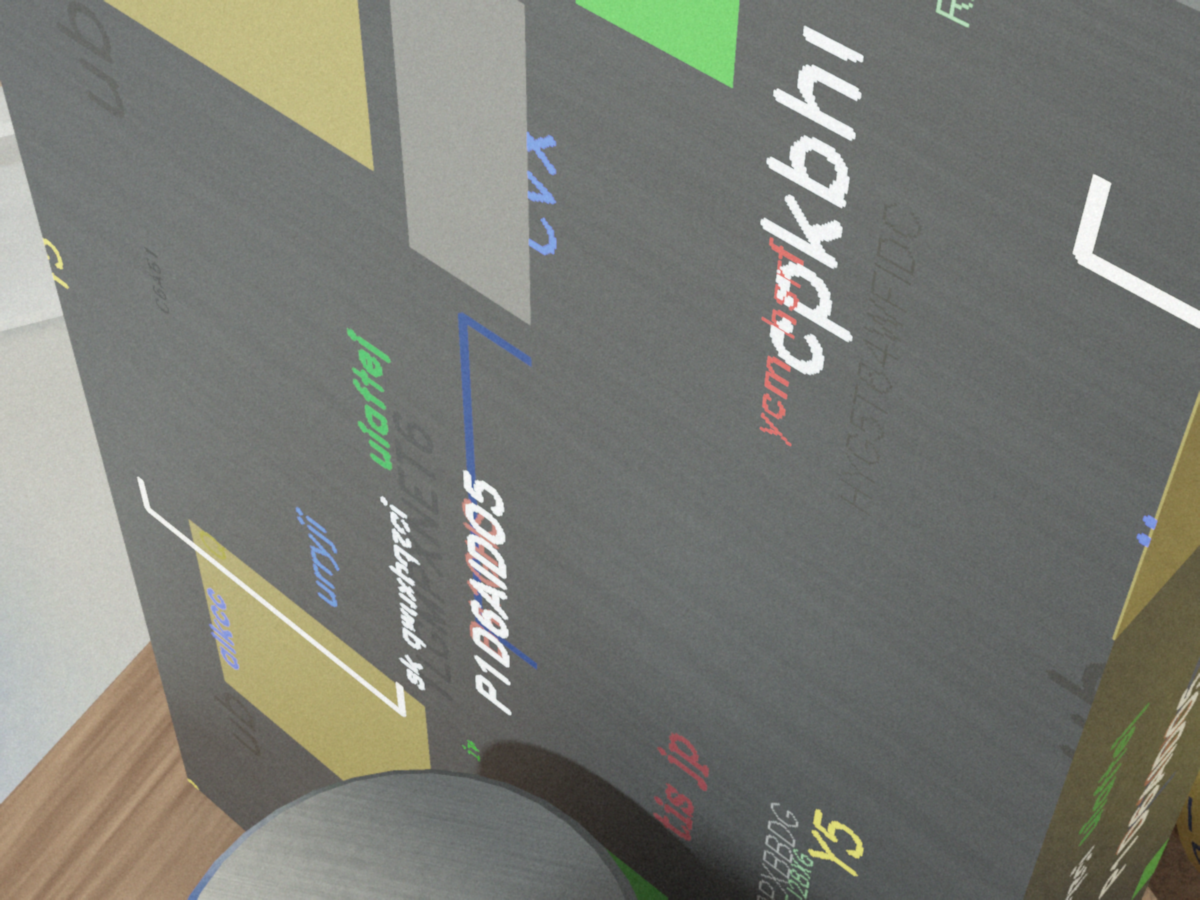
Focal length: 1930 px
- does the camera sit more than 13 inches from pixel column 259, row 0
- no
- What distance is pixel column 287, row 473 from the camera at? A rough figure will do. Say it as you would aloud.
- twelve inches
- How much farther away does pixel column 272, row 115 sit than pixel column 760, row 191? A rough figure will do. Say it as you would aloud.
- two inches
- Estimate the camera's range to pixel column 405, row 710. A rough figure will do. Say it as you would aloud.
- thirteen inches
